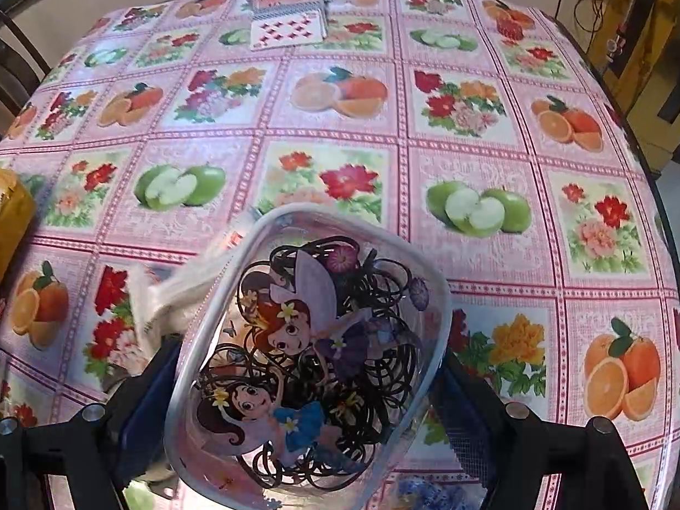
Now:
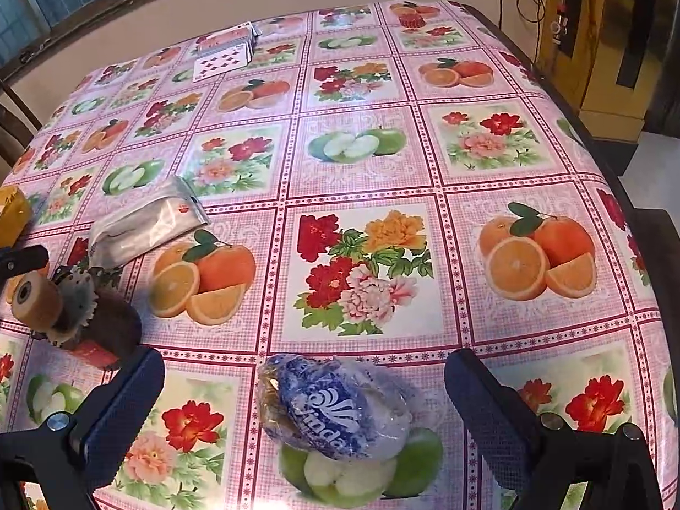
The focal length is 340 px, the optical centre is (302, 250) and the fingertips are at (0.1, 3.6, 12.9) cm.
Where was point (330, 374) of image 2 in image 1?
[461, 506]
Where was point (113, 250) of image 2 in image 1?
[173, 319]
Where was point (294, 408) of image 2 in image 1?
out of view
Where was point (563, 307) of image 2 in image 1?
[627, 429]
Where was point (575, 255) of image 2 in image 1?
[647, 380]
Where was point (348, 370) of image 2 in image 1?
[474, 499]
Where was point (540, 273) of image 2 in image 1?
[620, 397]
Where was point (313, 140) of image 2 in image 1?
[430, 188]
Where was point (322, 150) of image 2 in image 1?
[443, 209]
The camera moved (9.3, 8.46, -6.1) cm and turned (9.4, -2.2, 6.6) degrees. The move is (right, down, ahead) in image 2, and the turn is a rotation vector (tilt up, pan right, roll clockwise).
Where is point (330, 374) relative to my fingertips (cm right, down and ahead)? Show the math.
Match in image 1: (461, 506)
Lens distortion: too large to triangulate
Depth ≈ 16.2 cm
Right of the camera ≈ 1.4 cm
Down from the camera ≈ 6.2 cm
From the fingertips = (right, down, depth) − fingertips = (1.4, 6.2, 16.2) − (0.1, 3.6, 12.9) = (1.3, 2.6, 3.3) cm
If I closed now, would that point be between the fingertips? no
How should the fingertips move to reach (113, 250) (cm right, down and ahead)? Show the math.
Match in image 1: (173, 319)
Lens distortion: significant, but it mostly cancels in the depth
Without the rotation = (173, 319) rotated by (-9.4, 2.2, -6.6) degrees = (194, 393)
Parallax in y = 393 − 250 = 143 px
Pixels from centre = 393 − 250 = 143 px
Depth = (focal length × move down − pixels from centre × move ahead) / parallax = (340 × 8.46 − 143 × (-6.1)) / 143 = (2876.4 − (-872.3)) / 143 = 3748.7 / 143 = 26.2 cm
Right of the camera ≈ -16.4 cm
Down from the camera ≈ 0.0 cm
From the fingertips = (right, down, depth) − fingertips = (-16.4, 0.0, 26.2) − (0.1, 3.6, 12.9) = (-16.5, -3.6, 13.3) cm
If I closed now, would that point be between the fingertips? no
